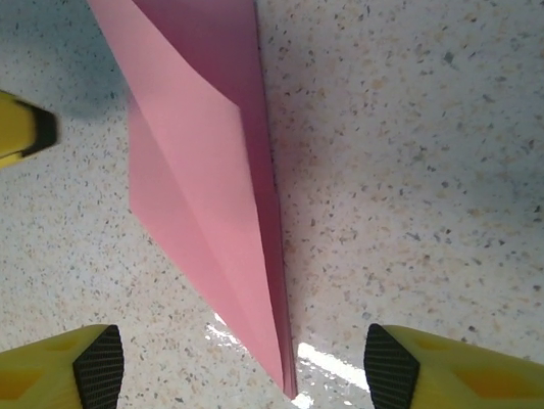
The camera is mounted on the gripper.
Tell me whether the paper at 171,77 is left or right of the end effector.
It's left for the paper at 171,77.
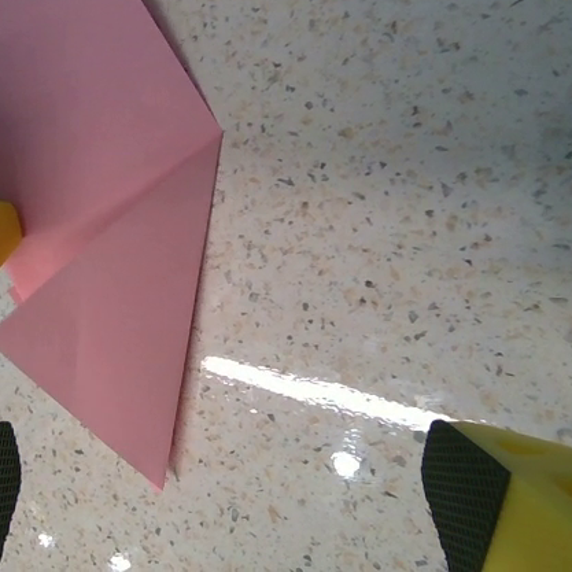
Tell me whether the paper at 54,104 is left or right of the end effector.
It's left for the paper at 54,104.
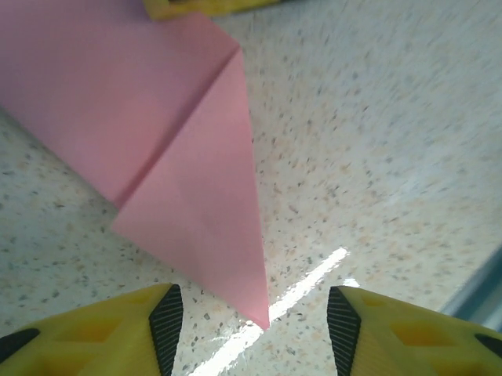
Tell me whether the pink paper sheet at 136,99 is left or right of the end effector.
It's left for the pink paper sheet at 136,99.
